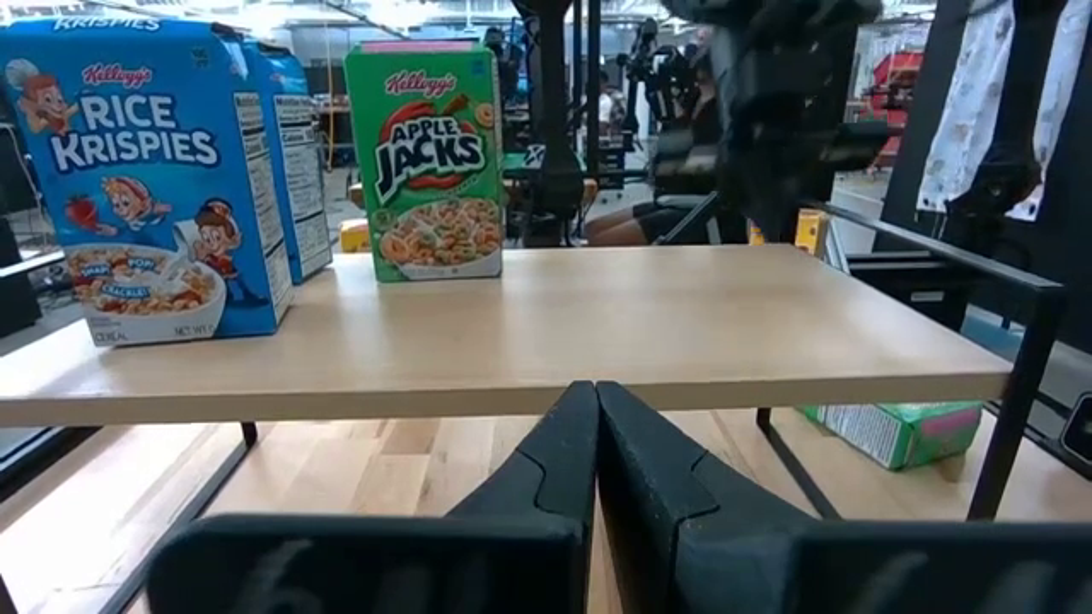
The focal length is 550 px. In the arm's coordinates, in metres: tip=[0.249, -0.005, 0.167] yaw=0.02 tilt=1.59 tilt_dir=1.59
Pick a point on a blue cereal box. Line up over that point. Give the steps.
Blue cereal box: at (130, 91)
Where the gripper would land: (601, 557)
Offset right in the image ~ -0.164 m
Offset up in the image ~ 0.118 m
Image right, in the arm's axes = (cos(yaw), sin(yaw)) = (cos(0.02), sin(0.02)) = (1.000, 0.020)
Image up, in the arm's axes = (-sin(yaw), cos(yaw)) = (-0.020, 1.000)
Move = offset right * image right + offset up * image up = -0.164 * (1.000, 0.020) + 0.118 * (-0.020, 1.000) = (-0.166, 0.115) m
New position = tip + move = (0.249, -0.005) + (-0.166, 0.115) = (0.083, 0.110) m
Length of the move = sqrt((-0.166)**2 + 0.115**2) = 0.202 m
Lined up before the move (within 0.02 m)? 0.202 >= 0.02, so no
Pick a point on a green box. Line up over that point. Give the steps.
Green box: at (422, 84)
Where the gripper would land: (601, 557)
Offset right in the image ~ -0.073 m
Offset up in the image ~ 0.198 m
Image right, in the arm's axes = (cos(yaw), sin(yaw)) = (cos(0.02), sin(0.02)) = (1.000, 0.020)
Image up, in the arm's axes = (-sin(yaw), cos(yaw)) = (-0.020, 1.000)
Move = offset right * image right + offset up * image up = -0.073 * (1.000, 0.020) + 0.198 * (-0.020, 1.000) = (-0.077, 0.197) m
New position = tip + move = (0.249, -0.005) + (-0.077, 0.197) = (0.172, 0.192) m
Length of the move = sqrt((-0.077)**2 + 0.197**2) = 0.212 m
Lined up before the move (within 0.02 m)? 0.212 >= 0.02, so no
